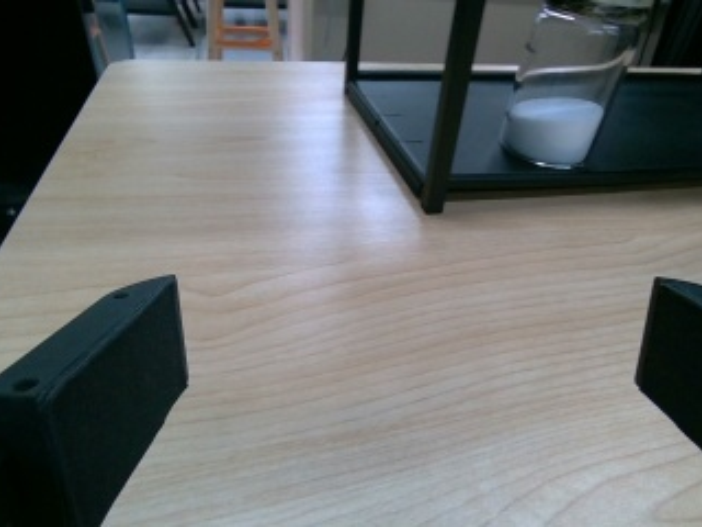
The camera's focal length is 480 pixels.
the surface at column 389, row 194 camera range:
27.4cm
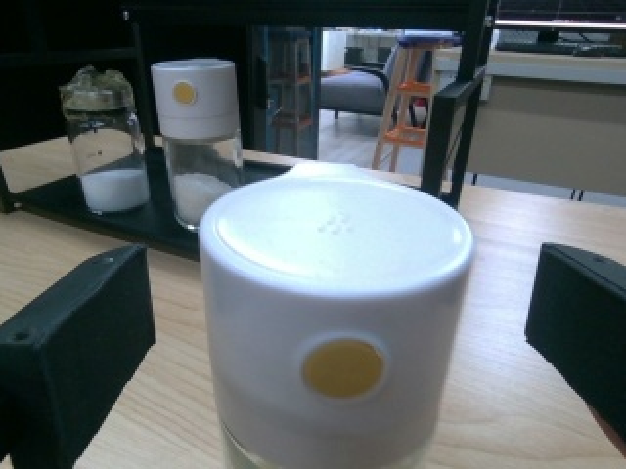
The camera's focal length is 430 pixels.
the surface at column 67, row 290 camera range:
7.2cm
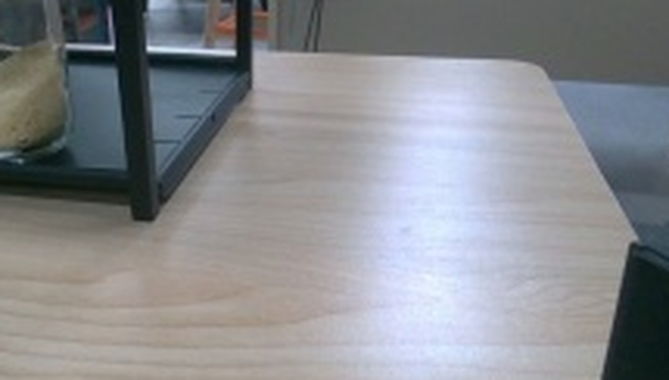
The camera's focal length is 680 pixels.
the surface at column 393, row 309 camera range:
24.4cm
